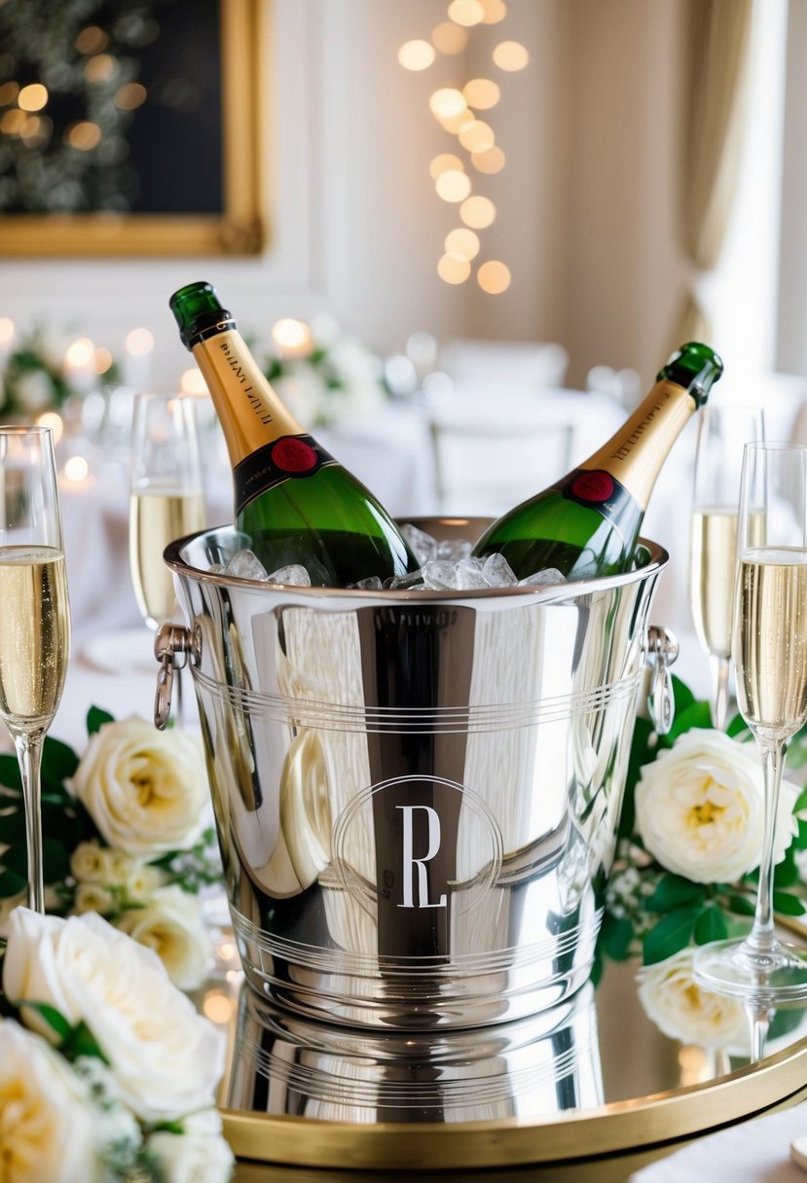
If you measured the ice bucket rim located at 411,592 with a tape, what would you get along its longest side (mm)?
Around 200 mm, longest side.
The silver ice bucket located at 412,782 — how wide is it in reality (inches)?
9.0 in wide.
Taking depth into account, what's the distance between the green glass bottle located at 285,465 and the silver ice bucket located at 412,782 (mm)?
They're about 251 mm apart.
